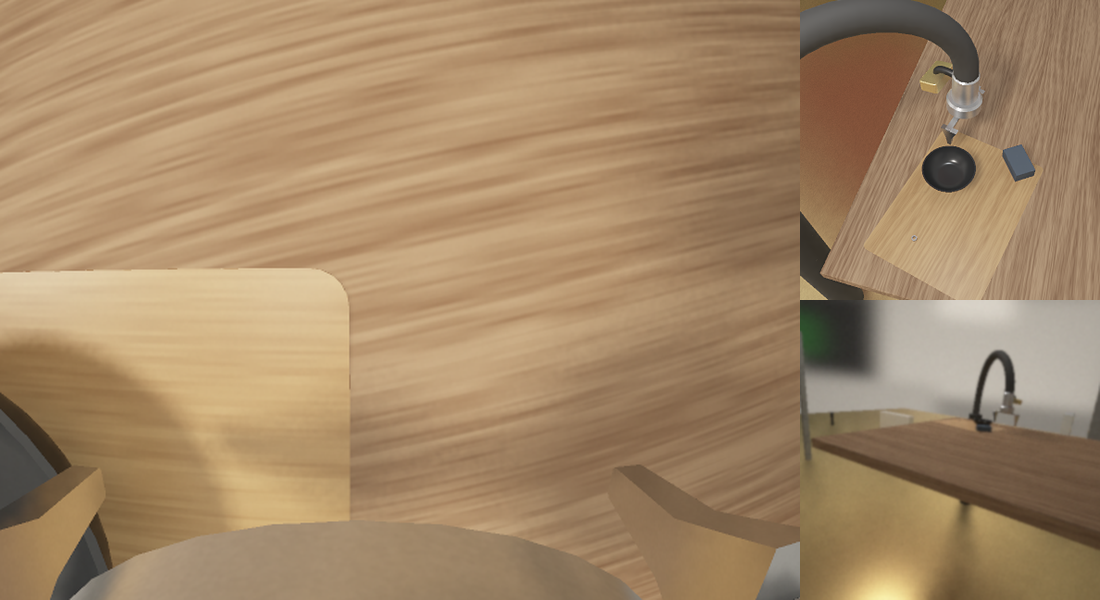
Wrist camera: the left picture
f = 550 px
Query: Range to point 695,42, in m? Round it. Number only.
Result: 0.12
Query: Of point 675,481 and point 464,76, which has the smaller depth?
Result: point 464,76
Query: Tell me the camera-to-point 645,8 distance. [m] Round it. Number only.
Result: 0.12
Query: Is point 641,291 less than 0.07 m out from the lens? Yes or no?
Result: No
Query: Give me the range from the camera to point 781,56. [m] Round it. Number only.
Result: 0.12
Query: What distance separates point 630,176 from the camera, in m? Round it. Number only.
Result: 0.13
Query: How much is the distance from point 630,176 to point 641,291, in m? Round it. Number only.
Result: 0.03
